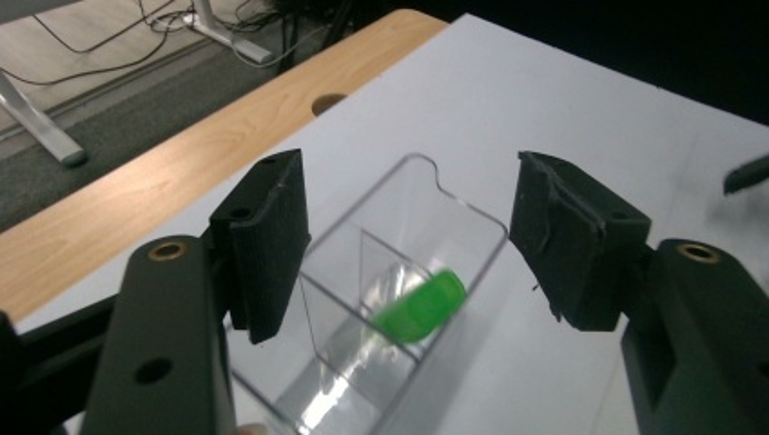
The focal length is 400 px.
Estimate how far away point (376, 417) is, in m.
0.211
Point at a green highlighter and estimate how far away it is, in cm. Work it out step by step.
Location: (419, 312)
Edge pixels: (410, 292), (434, 328)
Size in pixels = sqrt((434 - 410)**2 + (328 - 292)**2) = 43 px
Physical size ~ 1.5 cm
Distance = focal length * physical size / size in pixels = 400 * 1.5 / 43 = 14.0 cm
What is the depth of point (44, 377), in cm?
6.1
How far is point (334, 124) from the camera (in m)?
0.363
